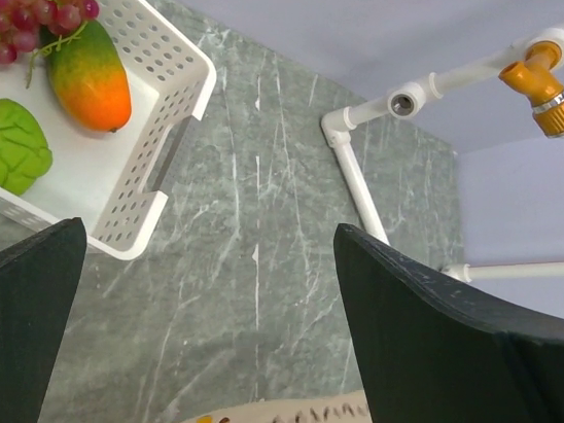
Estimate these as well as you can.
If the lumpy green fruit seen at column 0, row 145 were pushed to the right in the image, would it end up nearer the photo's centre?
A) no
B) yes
B) yes
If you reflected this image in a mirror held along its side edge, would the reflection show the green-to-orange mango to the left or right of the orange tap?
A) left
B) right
B) right
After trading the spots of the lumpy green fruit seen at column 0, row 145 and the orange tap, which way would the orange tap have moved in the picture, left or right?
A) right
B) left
B) left
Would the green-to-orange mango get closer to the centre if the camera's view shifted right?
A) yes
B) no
B) no
